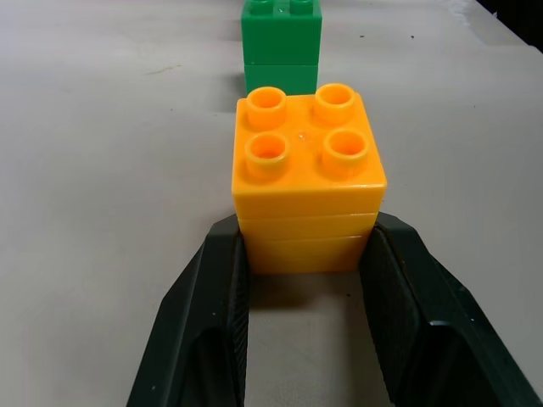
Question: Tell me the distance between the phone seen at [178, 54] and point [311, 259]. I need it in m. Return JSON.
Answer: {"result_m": null}

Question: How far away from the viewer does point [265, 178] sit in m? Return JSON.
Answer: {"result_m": 0.073}

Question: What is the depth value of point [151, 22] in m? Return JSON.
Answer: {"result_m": 0.218}

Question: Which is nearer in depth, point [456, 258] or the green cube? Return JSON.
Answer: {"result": "point [456, 258]"}

